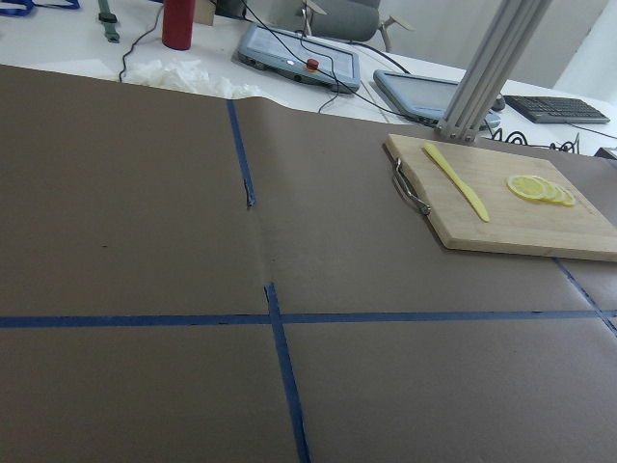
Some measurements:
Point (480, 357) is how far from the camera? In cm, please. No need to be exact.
~43 centimeters

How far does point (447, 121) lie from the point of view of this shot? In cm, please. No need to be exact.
~77 centimeters

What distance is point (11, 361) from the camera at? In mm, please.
~305 millimeters

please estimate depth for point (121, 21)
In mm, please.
~1024 millimeters

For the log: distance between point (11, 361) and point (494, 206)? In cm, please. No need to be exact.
~57 centimeters

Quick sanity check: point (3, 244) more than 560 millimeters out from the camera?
no

